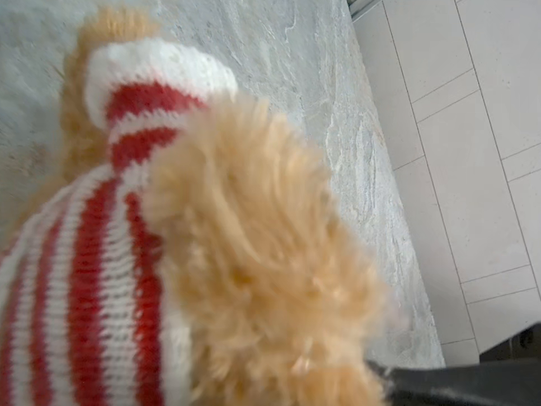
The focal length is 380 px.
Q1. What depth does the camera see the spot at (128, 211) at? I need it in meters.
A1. The z-distance from the camera to the spot at (128, 211) is 0.101 m.

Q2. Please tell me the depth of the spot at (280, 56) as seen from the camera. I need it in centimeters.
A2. The spot at (280, 56) sits 51.4 cm from the camera.

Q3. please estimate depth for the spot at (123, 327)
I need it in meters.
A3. The camera sees the spot at (123, 327) at a depth of 0.089 m.

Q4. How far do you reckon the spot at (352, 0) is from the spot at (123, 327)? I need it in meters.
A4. The segment joining the spot at (352, 0) and the spot at (123, 327) has a length of 0.834 m.

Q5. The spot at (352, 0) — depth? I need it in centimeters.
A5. In this image, the depth of the spot at (352, 0) is roughly 79.8 cm.

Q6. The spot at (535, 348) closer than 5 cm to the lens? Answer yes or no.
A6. No.

